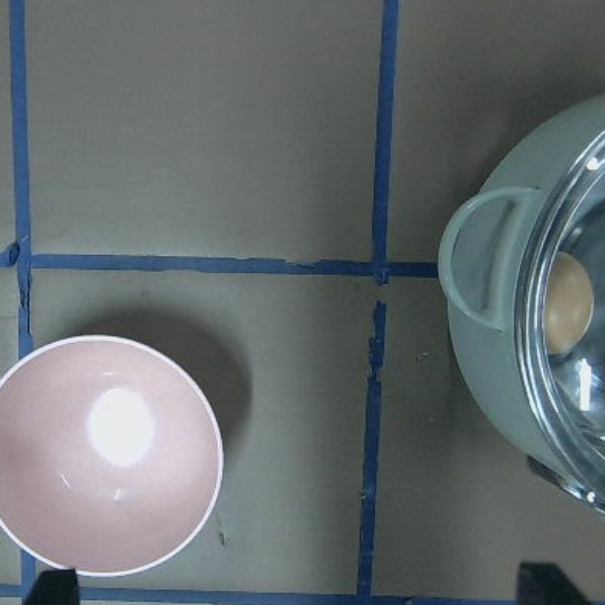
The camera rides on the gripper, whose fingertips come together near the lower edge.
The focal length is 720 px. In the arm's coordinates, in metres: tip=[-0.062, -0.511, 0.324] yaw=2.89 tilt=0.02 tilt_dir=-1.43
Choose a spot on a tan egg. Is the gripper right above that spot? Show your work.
Tan egg: at (567, 314)
Where the gripper would land: (263, 367)
Offset right in the picture ≈ 0.170 m
Offset up in the picture ≈ 0.038 m
Picture right, in the arm's axes = (cos(yaw), sin(yaw)) = (cos(2.89), sin(2.89)) = (-0.969, 0.249)
Picture up, in the arm's axes = (-sin(yaw), cos(yaw)) = (-0.249, -0.969)
Move = offset right · picture right + offset up · picture up = 0.170 · (-0.969, 0.249) + 0.038 · (-0.249, -0.969) = (-0.174, 0.006) m
Target = tip + move = (-0.062, -0.511) + (-0.174, 0.006) = (-0.236, -0.505) m
Distance to move = √((-0.174)² + 0.006²) = 0.174 m
Lined up (within 0.02 m)? 0.174 ≥ 0.02, so no
